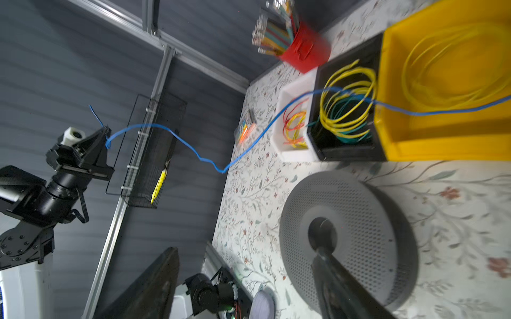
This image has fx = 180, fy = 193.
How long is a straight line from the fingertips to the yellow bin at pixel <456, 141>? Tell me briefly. roughly 26.9 cm
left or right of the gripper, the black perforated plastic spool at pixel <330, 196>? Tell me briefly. Going by the photo, right.
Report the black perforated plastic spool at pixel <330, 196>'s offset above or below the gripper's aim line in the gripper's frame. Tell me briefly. The gripper should go 9.9 cm down.
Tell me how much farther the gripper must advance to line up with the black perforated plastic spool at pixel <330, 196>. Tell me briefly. 16.9 cm along the approach axis.
